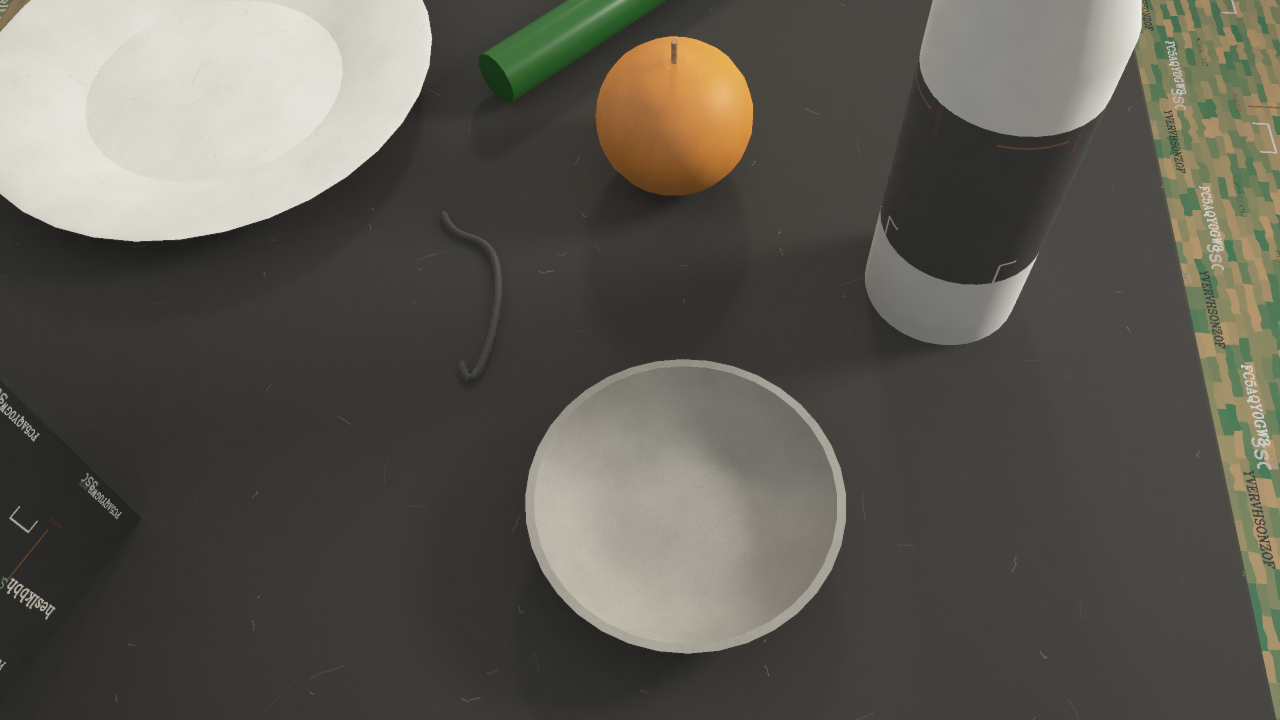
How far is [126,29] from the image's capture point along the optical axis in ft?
1.72

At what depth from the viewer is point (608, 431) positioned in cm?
39.3

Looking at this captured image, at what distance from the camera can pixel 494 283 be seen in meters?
0.44

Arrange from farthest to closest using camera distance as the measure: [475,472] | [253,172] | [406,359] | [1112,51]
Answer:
[253,172], [406,359], [475,472], [1112,51]

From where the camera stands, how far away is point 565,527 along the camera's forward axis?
1.224 feet

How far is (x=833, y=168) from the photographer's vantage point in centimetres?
47.2

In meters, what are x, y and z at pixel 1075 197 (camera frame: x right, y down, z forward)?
(0.185, -0.069, 0.459)

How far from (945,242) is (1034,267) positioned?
0.287 feet

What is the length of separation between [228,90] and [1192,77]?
164.8cm

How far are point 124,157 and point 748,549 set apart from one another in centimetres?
32.7

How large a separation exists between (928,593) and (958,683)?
0.102 ft

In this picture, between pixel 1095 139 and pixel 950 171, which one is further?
pixel 1095 139

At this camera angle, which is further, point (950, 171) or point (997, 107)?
point (950, 171)

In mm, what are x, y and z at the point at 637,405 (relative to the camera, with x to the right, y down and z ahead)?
(-1, 17, 396)

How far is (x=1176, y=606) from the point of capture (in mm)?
364

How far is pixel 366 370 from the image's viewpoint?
0.42 metres

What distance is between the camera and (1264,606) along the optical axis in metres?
1.26
